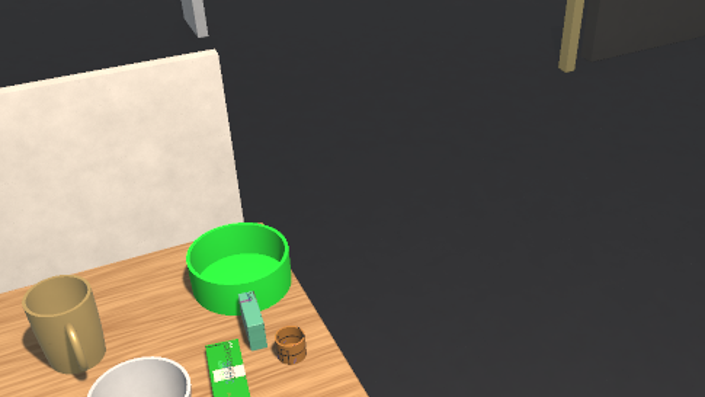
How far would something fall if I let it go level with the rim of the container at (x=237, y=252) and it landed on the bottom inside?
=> 0.054 m
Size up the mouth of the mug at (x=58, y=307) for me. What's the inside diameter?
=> 0.070 m
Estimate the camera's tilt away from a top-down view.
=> 56°
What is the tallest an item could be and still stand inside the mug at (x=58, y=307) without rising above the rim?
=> 0.096 m
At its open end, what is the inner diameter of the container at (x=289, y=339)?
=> 0.034 m
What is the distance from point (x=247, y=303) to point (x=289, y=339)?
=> 0.073 m
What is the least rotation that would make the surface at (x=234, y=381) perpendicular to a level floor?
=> 90°
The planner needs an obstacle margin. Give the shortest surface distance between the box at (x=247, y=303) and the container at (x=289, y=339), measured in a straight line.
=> 0.015 m
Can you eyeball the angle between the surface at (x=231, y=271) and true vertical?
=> 90°
